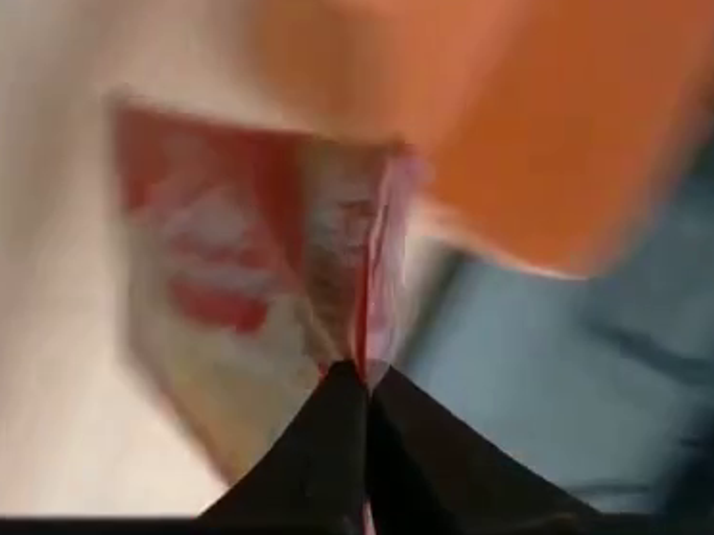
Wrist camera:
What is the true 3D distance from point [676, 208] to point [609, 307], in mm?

452 mm.

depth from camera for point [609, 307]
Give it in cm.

256.1 cm.

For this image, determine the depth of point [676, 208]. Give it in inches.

96.2 in.

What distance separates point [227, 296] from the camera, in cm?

12.9 cm.

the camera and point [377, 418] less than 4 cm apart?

No.

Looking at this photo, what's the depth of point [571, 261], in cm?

29.6 cm.

